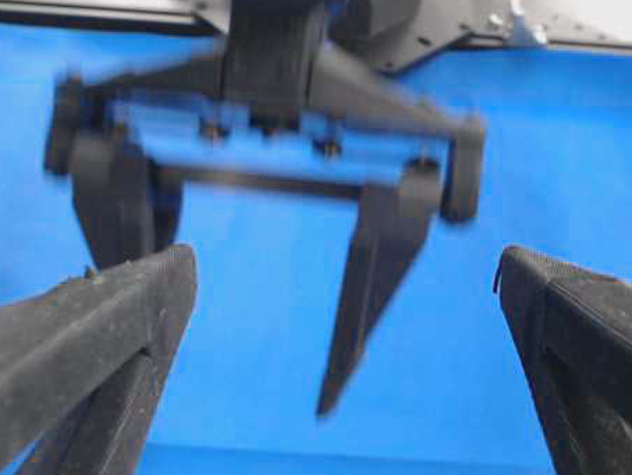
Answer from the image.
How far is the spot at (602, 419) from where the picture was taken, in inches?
5.2 in
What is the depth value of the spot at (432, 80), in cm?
61.4 cm
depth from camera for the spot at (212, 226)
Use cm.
52.2 cm
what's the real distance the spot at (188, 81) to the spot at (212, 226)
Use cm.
26.0 cm
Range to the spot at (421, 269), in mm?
511 mm
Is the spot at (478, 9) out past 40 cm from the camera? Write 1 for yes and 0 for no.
1
